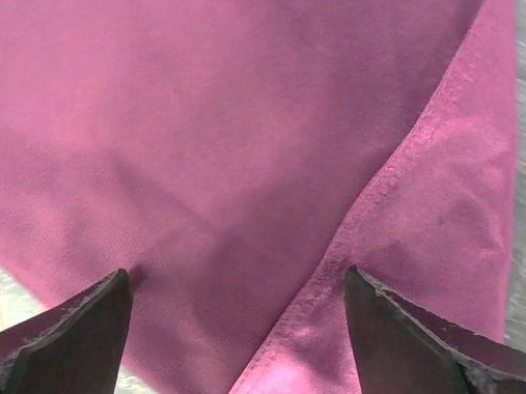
The remaining forward travel before the fingers are even with the cloth located at (150, 127) is 4.4 cm.
In the left-right direction, the cloth located at (150, 127) is displaced from the claw by 3.0 cm left.
